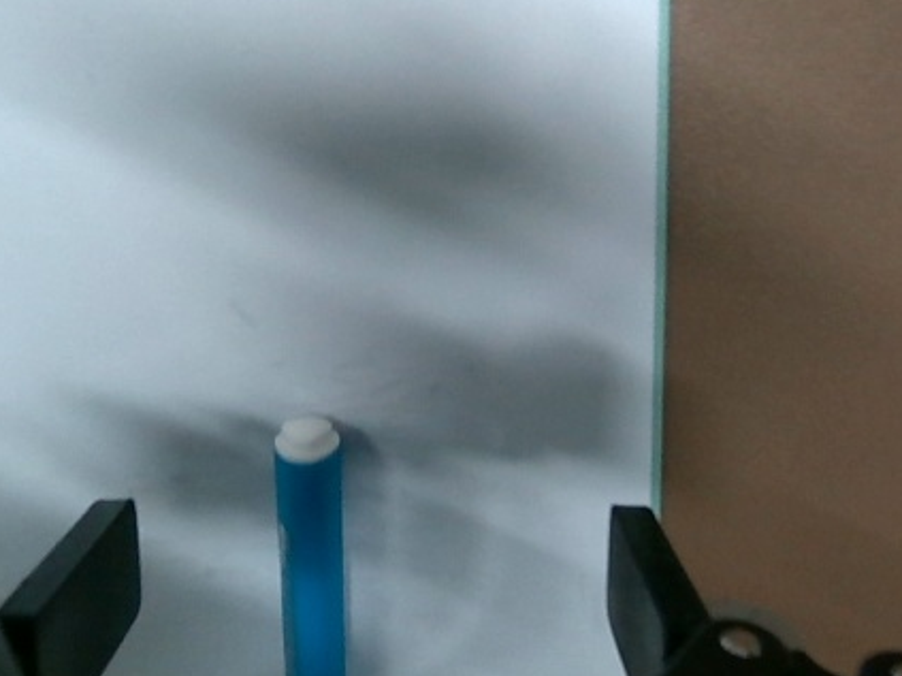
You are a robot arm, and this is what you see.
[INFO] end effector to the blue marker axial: 0.03 m
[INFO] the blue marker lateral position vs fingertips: Left 0.02 m
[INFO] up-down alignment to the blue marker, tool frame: Down 0.03 m
